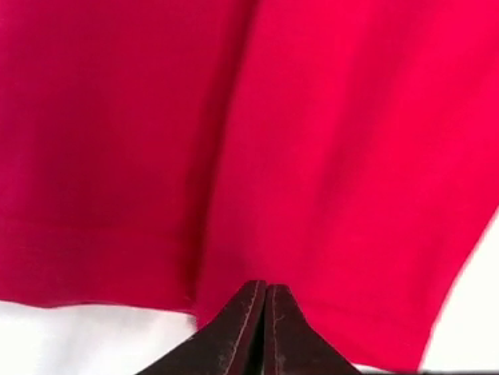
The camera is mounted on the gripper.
Would the gripper still be short of the red cloth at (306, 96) after advancing 1 in in the direction it points? Yes or no?
Yes
The red cloth sits on which side of the fingers, left or right?
right
